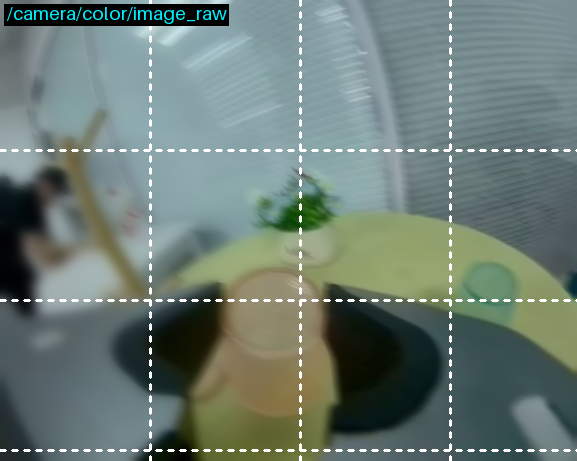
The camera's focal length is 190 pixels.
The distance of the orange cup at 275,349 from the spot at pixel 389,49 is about 57 centimeters.
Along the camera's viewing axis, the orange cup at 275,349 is 9 centimeters out.
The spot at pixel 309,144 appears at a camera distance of 50 centimeters.
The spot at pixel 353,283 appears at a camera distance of 32 centimeters.
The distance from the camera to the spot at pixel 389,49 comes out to 30 centimeters.
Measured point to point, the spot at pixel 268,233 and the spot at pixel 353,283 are 31 centimeters apart.
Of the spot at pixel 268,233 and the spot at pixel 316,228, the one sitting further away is the spot at pixel 268,233.
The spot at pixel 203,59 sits 41 centimeters from the camera.
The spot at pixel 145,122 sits 57 centimeters from the camera.
